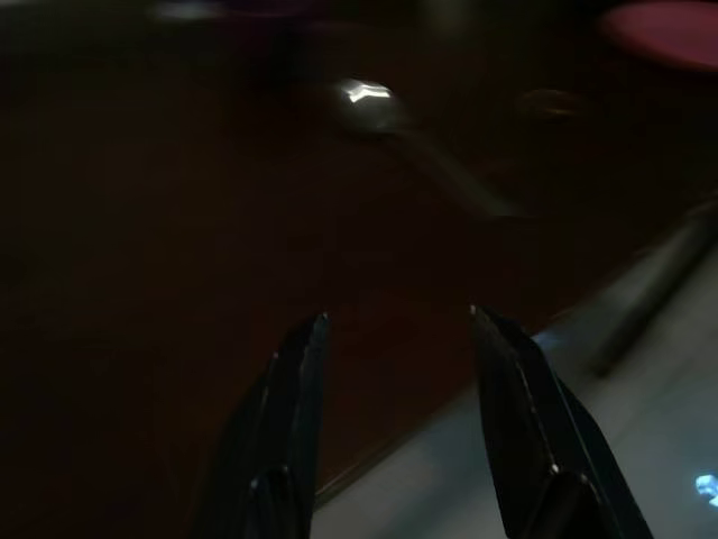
If I'm looking through this camera, how far away is the spot at pixel column 421, row 194 in centimetres?

Around 30.3 cm

The spot at pixel column 478, row 209 — depth in centimetres?

Around 29.4 cm

the spot at pixel column 301, row 399 further from lens than the spot at pixel column 365, row 454

Nope

How far does the spot at pixel column 478, row 318 lie from the point of view of this shot in centimetres?

Around 10.5 cm

Estimate the camera's range to the spot at pixel column 657, row 394. Use centimetres.

Around 87.7 cm

How far away from the viewer does the spot at pixel column 649, row 305 sit in centimetres?

Around 80.6 cm

I'd like to know the distance between the spot at pixel column 657, row 394 and the spot at pixel column 421, row 194. Use centimetres.

Around 83.4 cm

